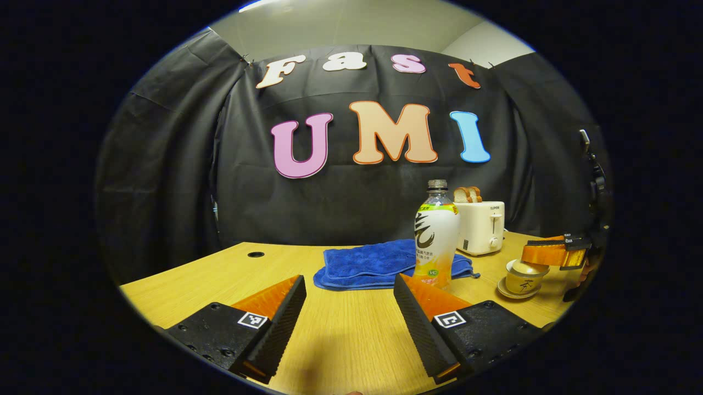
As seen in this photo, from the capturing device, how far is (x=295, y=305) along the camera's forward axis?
0.102m

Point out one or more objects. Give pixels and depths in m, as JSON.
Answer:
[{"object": "bottle", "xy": [436, 236], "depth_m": 0.204}]

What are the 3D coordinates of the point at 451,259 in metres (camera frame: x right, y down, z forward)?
(0.139, 0.097, 0.213)

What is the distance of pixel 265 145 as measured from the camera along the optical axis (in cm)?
76.4

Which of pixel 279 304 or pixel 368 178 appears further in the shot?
pixel 368 178

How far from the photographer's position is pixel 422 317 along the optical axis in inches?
2.84

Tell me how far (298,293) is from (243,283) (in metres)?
0.271

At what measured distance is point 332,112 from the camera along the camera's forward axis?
0.715 m

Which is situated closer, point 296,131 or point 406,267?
point 406,267

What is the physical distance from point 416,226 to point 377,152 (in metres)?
0.542

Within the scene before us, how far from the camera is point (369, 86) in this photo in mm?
709

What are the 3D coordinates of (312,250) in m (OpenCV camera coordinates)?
(-0.142, 0.189, 0.555)

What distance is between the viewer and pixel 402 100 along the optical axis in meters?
0.701

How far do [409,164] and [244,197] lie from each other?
30.21 inches

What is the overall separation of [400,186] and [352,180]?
8.08 inches

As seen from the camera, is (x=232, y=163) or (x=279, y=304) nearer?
(x=279, y=304)

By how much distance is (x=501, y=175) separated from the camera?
671 millimetres

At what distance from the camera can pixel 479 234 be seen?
0.386 m
